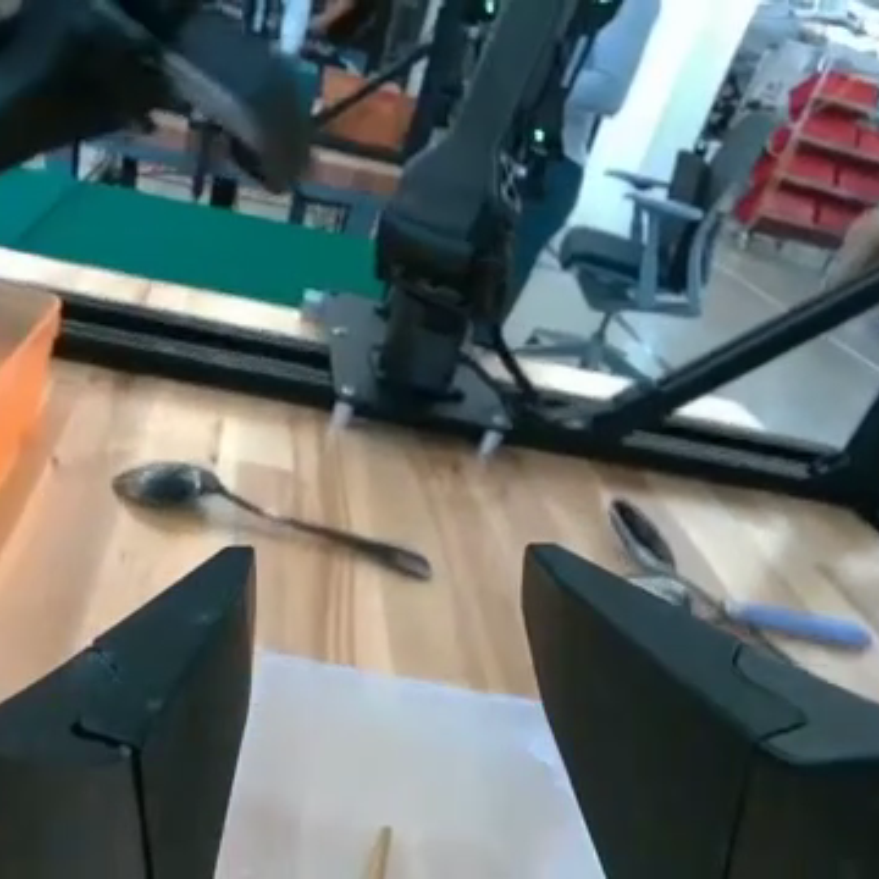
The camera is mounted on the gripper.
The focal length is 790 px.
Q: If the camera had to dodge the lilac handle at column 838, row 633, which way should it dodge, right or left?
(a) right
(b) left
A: b
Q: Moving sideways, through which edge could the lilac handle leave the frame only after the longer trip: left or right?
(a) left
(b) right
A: a
